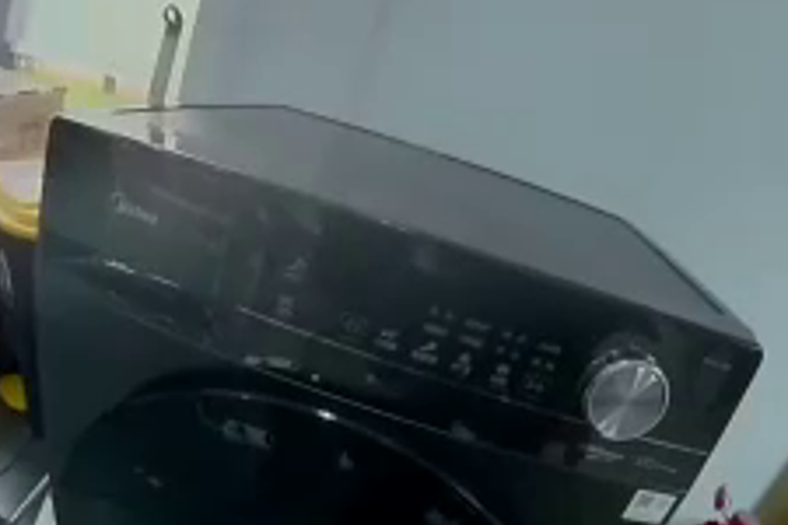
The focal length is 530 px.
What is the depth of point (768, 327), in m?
1.069
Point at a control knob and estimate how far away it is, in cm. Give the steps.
Pixel: (628, 390)
Opposite edges: (589, 421), (659, 369)
Apparent size = sqrt((659 - 589)**2 + (421 - 369)**2) = 87 px
Real size ~ 6.0 cm
Distance = focal length * real size / apparent size = 530 * 6.0 / 87 = 36.6 cm
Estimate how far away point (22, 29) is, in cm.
125.4
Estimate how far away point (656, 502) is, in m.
0.400
